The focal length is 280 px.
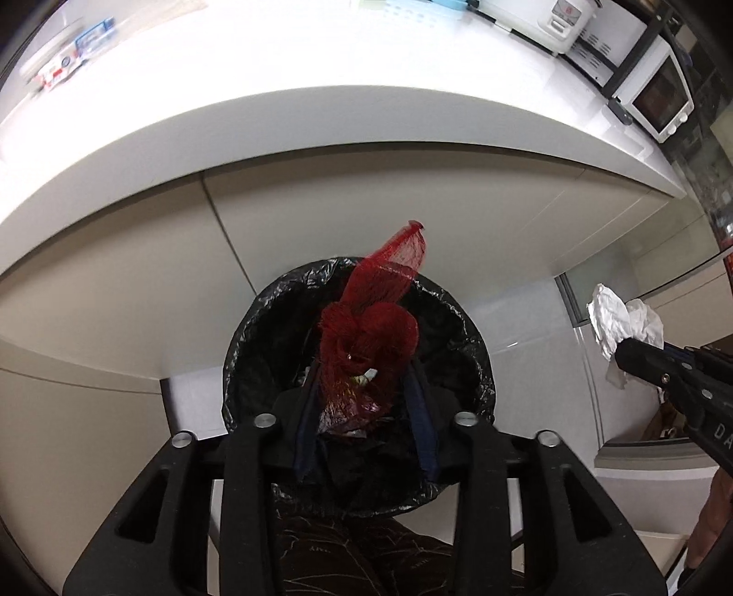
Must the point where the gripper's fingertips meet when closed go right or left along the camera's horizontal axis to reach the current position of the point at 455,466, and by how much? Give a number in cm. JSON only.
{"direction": "right", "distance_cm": 2.5}

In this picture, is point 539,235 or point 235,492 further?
point 539,235

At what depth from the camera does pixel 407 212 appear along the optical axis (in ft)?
0.825

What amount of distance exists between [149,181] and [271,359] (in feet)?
0.839

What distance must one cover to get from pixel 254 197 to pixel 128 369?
0.597 metres

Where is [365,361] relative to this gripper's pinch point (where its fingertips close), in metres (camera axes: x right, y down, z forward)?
(0.001, -0.012, -0.025)

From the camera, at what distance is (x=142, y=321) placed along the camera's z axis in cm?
28.4

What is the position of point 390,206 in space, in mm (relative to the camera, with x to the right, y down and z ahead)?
(23, -83, 235)

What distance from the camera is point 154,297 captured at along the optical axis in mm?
243

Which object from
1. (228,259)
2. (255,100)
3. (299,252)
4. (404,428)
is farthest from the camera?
(404,428)

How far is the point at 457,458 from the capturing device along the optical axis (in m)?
0.065

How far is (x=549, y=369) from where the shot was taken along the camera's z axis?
101.1cm

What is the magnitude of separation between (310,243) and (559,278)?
1.340 metres

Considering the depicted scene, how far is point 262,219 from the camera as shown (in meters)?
0.199

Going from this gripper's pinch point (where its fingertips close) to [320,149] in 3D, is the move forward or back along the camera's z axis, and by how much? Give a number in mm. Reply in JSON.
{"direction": "forward", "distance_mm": 20}

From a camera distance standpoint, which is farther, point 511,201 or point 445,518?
point 445,518

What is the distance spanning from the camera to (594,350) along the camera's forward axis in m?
1.066

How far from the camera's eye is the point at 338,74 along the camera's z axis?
0.097 meters

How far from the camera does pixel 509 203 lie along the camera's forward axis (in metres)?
0.283

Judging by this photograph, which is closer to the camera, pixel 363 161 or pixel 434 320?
pixel 363 161

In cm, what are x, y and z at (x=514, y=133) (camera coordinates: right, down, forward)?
(10.0, -11.2, 14.3)

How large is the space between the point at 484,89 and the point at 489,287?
27.52 inches

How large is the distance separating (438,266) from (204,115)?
390 mm

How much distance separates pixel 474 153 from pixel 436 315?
0.188m

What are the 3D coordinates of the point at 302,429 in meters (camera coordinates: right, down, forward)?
(-0.018, 0.038, 0.077)

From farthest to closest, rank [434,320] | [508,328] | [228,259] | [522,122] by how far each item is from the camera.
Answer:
[508,328]
[434,320]
[228,259]
[522,122]

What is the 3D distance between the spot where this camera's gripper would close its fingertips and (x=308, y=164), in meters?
0.128
